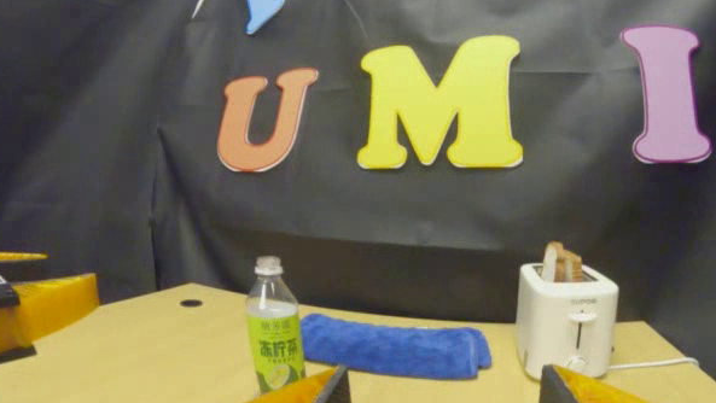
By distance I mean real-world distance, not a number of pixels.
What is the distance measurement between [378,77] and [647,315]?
2.627ft

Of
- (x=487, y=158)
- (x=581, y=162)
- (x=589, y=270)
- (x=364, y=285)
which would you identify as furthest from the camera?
(x=364, y=285)

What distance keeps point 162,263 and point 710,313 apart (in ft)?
4.660

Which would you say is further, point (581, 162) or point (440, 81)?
point (440, 81)

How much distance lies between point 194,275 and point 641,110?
1.226 meters

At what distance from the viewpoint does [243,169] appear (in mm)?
1023

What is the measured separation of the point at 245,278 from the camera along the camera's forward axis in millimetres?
1022

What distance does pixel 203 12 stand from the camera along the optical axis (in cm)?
121.2

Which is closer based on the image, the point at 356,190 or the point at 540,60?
the point at 540,60

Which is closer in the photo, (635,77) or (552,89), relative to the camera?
(635,77)

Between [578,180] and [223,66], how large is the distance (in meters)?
1.037

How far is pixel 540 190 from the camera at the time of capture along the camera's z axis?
2.176 feet

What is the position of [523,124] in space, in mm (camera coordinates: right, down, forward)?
(302, -169, 686)

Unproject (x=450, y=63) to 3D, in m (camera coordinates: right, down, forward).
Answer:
(0.181, -0.330, 0.769)

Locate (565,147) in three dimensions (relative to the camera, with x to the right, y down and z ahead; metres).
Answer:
(0.365, -0.117, 0.636)

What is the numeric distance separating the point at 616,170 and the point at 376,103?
0.519 metres

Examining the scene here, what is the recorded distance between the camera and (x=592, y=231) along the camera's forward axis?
618 mm

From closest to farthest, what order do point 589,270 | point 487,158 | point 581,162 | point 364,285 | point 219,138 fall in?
point 589,270
point 581,162
point 487,158
point 364,285
point 219,138

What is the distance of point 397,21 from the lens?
0.834 meters

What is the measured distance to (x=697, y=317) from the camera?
486 millimetres

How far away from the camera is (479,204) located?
2.389 feet

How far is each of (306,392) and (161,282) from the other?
1.232 meters

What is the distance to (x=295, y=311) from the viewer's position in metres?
0.409
